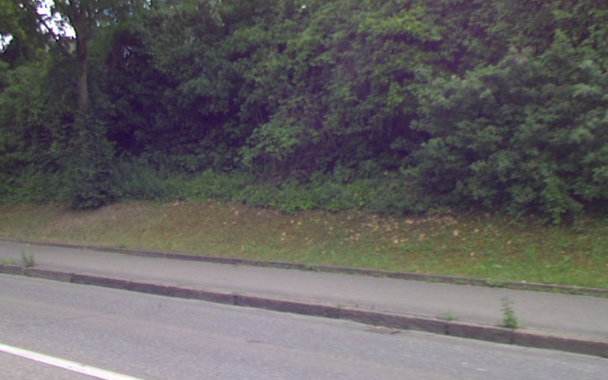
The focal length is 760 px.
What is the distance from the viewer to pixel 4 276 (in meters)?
12.9

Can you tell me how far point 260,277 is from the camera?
458 inches

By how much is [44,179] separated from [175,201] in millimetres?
5125

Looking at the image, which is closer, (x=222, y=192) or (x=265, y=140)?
(x=265, y=140)

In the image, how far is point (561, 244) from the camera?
37.4 feet

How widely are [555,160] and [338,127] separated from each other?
170 inches

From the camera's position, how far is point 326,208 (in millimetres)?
14965

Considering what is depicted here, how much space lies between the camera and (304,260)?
12756 mm

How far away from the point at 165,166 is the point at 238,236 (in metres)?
4.85

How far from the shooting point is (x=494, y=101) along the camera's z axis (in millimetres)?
12145

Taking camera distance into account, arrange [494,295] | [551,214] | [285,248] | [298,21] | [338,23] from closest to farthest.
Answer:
[494,295] → [551,214] → [285,248] → [338,23] → [298,21]

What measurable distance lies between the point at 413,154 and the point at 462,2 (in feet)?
9.83

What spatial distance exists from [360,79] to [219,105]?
453 cm

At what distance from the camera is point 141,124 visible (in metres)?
19.8

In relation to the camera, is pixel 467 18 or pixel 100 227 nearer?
pixel 467 18

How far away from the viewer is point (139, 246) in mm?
15297

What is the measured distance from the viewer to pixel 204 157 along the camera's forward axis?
725 inches

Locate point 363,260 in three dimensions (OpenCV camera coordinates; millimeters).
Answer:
(967, 1101, 12419)

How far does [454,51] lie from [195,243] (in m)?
6.18

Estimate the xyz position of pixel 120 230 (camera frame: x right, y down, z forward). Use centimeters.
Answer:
(-421, 90, 1710)

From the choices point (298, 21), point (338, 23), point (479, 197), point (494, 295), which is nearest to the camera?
point (494, 295)

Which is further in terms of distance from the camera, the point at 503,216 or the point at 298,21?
the point at 298,21

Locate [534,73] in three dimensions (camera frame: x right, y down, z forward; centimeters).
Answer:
(361, -180, 1204)
